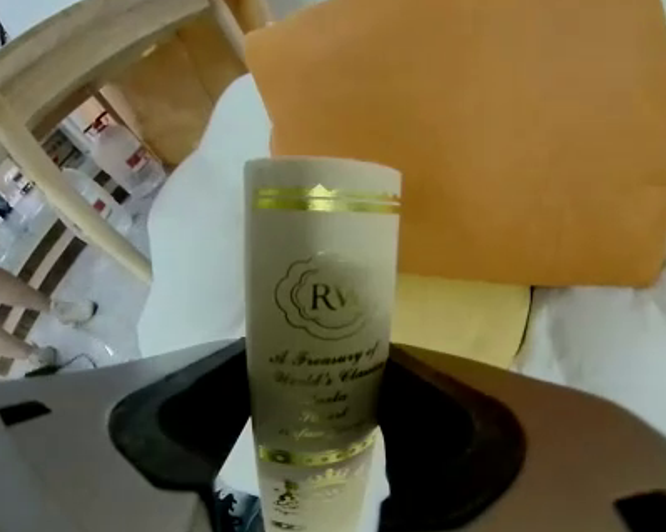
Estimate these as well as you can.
**Question:** Is the surface at x=344, y=169 less than 10 cm away from where the picture was taken?
A. No
B. Yes
**Answer:** B.

**Question:** Looking at this photo, is the surface at x=224, y=175 or the surface at x=261, y=37 farther from where the picture was taken?
A. the surface at x=261, y=37
B. the surface at x=224, y=175
**Answer:** B.

**Question:** Can you estimate how far the surface at x=339, y=449 is from the surface at x=411, y=32?
A. 26.6 cm
B. 56.0 cm
C. 117.8 cm
D. 12.6 cm
**Answer:** A.

**Question:** Report the depth value at the surface at x=339, y=449.
A. 5.1 cm
B. 14.8 cm
C. 8.7 cm
**Answer:** C.

**Question:** The surface at x=411, y=32 or the surface at x=373, y=312, which one's closer?
A. the surface at x=373, y=312
B. the surface at x=411, y=32
**Answer:** A.

